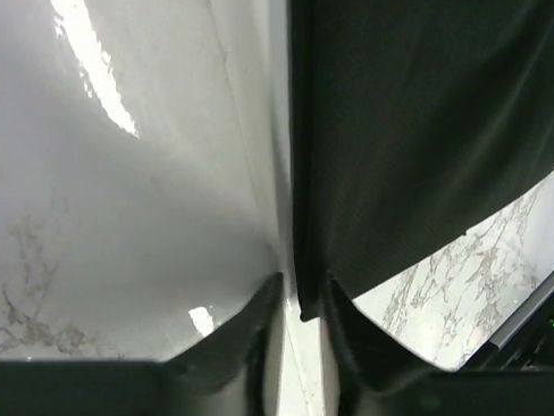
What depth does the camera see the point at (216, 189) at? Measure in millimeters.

120 millimeters

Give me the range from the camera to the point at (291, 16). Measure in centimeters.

11.0 centimeters

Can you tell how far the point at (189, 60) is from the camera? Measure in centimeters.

10.1 centimeters

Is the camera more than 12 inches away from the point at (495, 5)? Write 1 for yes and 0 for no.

0

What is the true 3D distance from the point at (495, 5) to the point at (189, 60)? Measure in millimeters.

119 millimeters

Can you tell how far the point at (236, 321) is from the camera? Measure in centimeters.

10.1 centimeters

